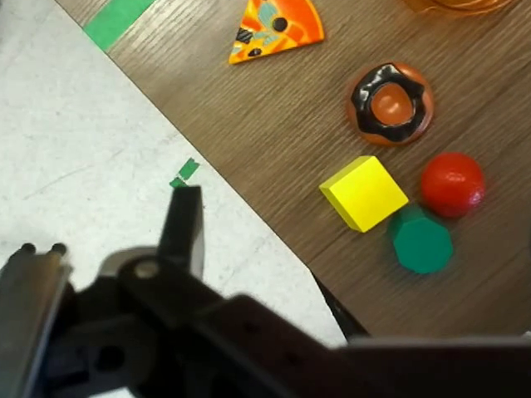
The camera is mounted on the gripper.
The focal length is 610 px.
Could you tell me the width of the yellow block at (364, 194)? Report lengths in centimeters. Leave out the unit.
4.6
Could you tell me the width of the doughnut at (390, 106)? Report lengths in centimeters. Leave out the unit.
5.7
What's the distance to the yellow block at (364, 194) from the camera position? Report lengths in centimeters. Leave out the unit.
42.3
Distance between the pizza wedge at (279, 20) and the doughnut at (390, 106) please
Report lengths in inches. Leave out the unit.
3.8
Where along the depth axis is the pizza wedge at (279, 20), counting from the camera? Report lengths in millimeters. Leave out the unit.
422
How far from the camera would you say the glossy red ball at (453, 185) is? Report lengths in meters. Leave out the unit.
0.408
